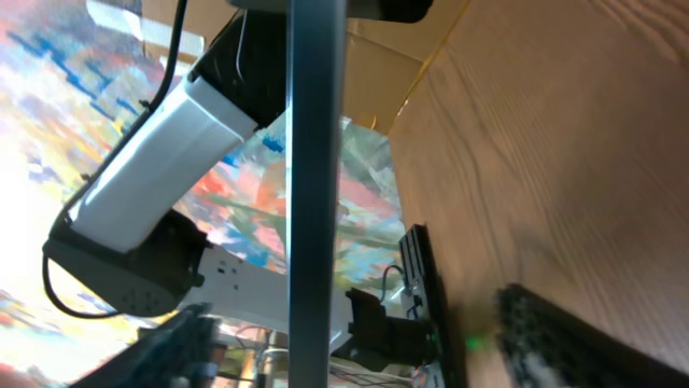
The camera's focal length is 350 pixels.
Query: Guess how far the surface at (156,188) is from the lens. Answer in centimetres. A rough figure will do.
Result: Somewhere near 27 centimetres.
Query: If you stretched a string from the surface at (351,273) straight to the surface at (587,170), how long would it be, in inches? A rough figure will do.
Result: About 45 inches, straight-line.
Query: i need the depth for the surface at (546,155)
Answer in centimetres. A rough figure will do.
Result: Its depth is about 41 centimetres.
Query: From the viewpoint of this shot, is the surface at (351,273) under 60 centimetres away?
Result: Nope.
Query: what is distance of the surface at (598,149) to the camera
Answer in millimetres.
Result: Depth: 352 millimetres.
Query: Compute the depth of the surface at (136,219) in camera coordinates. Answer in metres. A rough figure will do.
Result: Estimated at 0.28 metres.
